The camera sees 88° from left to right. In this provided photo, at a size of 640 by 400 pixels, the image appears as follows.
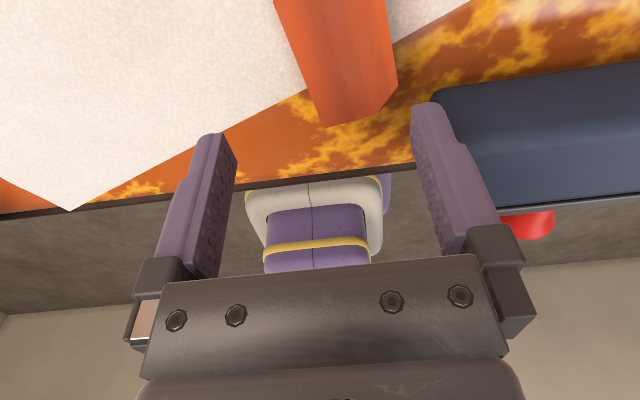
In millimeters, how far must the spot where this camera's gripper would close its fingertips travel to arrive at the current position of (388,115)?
83

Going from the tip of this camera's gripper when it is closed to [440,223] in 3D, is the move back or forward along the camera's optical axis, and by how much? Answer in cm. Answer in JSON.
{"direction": "back", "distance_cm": 3.1}

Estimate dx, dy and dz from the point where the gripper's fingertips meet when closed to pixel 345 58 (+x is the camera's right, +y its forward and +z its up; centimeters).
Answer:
(1.1, 0.8, 3.3)

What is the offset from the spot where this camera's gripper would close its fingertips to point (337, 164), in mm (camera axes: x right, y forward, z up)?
(13, 100, -1)

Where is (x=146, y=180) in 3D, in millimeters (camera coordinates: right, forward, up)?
(-121, 234, 14)

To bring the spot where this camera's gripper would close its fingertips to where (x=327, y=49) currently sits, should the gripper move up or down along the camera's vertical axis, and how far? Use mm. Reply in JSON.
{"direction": "up", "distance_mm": 35}

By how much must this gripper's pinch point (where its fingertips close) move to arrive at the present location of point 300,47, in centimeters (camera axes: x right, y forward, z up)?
(-0.7, 0.4, 3.5)

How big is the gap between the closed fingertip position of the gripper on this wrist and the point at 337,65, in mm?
33

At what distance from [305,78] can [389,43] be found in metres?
0.037

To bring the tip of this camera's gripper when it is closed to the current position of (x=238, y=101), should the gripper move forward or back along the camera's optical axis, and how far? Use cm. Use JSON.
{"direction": "forward", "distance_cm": 5.7}

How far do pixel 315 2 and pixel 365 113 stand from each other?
5.3 centimetres

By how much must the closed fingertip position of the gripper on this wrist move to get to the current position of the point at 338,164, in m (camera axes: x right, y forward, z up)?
(0.013, 0.100, -0.001)

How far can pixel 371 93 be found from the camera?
149 mm

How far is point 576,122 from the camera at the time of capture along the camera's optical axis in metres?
0.145

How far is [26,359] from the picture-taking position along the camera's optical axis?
2134mm

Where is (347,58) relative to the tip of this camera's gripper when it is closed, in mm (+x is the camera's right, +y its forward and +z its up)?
(12, 8, 33)

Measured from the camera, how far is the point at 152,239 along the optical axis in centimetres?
165.0

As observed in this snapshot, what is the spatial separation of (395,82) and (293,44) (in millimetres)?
46

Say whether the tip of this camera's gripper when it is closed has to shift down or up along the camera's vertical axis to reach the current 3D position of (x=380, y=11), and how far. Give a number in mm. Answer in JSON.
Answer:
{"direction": "up", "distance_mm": 44}

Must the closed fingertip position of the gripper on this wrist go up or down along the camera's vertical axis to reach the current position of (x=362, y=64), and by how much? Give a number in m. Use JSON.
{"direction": "up", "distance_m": 0.031}
